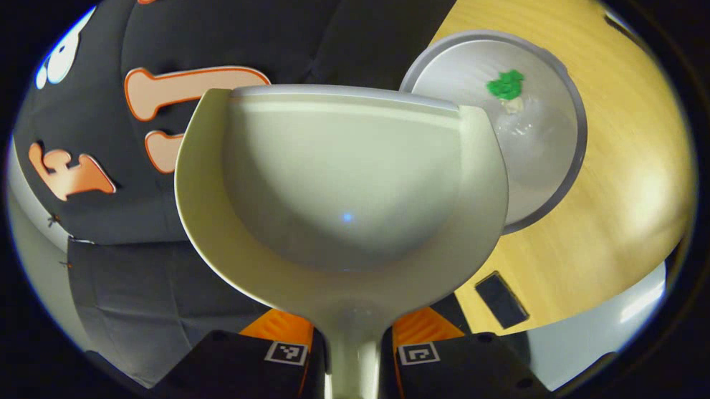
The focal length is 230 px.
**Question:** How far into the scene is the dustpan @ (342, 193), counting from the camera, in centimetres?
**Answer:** 13.9

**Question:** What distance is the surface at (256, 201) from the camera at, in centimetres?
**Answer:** 13.5

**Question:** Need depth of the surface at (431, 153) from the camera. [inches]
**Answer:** 5.5

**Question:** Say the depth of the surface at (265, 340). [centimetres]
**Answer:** 6.6

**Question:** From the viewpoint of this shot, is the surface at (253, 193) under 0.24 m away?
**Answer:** Yes

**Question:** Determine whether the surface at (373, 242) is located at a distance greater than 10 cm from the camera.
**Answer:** Yes

